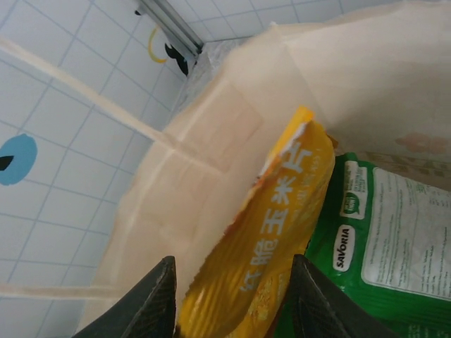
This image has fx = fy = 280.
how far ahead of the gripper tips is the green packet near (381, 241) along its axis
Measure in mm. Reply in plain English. The fingertips would draw even with the green packet near (381, 241) after a forward move of 36 millimetres.
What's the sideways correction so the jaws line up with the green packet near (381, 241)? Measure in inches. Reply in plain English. The sideways correction needed to align the end effector with the green packet near (381, 241) is 2.9 inches right.
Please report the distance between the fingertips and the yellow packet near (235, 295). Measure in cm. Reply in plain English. The separation between the fingertips and the yellow packet near (235, 295) measures 0.8 centimetres.
